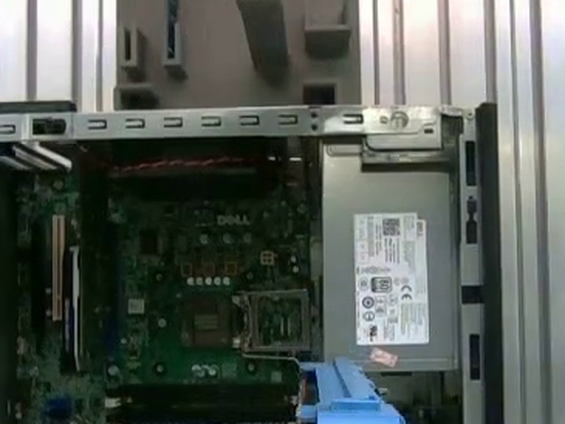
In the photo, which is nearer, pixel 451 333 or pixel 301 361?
pixel 451 333

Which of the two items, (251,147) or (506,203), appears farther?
(506,203)

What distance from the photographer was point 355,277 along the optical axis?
0.36m

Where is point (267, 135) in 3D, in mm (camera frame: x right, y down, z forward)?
(-9, -44, 363)

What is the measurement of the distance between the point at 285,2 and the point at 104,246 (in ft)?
0.85

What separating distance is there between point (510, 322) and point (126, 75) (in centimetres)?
38.5

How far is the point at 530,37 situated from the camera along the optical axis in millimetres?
542

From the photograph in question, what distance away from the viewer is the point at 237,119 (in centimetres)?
36.2

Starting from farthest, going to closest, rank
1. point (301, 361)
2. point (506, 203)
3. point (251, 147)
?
point (506, 203), point (301, 361), point (251, 147)

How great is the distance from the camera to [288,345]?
0.48m

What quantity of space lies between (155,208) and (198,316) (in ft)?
0.32

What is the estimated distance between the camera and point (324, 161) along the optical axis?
14.69 inches

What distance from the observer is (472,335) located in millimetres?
344

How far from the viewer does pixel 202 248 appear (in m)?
0.51

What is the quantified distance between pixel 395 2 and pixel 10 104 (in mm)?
330

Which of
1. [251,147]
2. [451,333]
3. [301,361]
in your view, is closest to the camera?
[451,333]

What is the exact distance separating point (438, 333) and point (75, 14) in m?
0.42

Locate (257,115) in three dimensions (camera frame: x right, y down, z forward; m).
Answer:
(-0.014, -0.055, 0.362)

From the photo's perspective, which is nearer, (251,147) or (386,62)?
(251,147)

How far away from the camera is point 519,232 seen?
52.0cm

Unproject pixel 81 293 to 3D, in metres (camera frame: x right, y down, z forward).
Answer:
(-0.143, 0.059, 0.441)

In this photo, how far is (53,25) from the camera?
1.846ft

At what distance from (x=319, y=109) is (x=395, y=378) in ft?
0.81
